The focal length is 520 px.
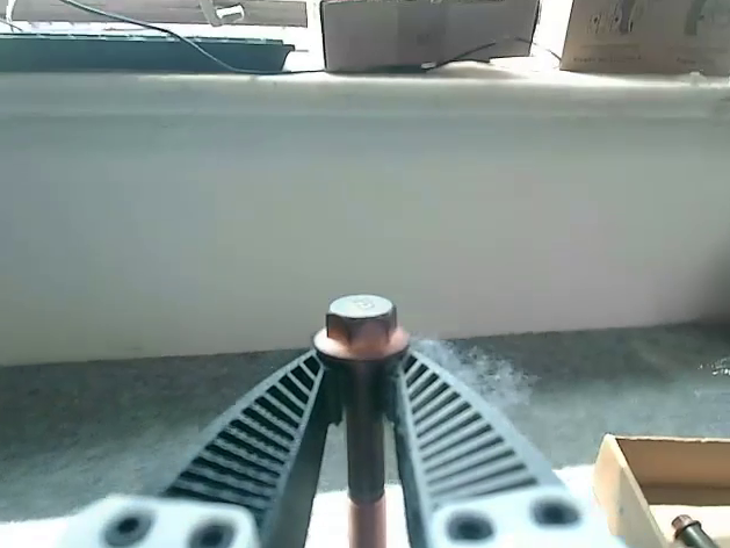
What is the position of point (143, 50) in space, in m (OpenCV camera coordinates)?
(-0.167, -0.168, 0.396)

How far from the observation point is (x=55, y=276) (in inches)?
18.58

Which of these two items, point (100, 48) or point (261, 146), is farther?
point (261, 146)

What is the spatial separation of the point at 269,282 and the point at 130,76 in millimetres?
213

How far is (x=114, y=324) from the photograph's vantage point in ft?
1.65

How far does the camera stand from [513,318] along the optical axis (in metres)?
0.59

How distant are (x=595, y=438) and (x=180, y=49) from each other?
461mm

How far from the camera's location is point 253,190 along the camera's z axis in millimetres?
469

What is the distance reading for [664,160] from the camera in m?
0.54

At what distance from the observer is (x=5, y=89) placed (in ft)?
1.26

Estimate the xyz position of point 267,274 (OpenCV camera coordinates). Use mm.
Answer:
(-95, 1, 509)

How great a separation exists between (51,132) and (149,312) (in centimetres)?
17.7

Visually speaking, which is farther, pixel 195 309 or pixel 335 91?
pixel 195 309

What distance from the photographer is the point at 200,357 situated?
529 millimetres

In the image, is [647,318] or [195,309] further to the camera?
[647,318]

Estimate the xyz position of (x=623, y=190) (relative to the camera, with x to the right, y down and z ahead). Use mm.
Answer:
(267, -86, 542)

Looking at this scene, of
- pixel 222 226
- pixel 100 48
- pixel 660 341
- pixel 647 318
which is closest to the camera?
pixel 100 48

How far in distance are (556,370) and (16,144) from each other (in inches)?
20.66

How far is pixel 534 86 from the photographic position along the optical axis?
1.467 feet

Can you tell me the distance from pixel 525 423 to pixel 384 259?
200 millimetres

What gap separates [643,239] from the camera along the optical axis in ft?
1.88

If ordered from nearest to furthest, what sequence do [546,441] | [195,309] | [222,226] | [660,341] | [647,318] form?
1. [546,441]
2. [222,226]
3. [195,309]
4. [660,341]
5. [647,318]
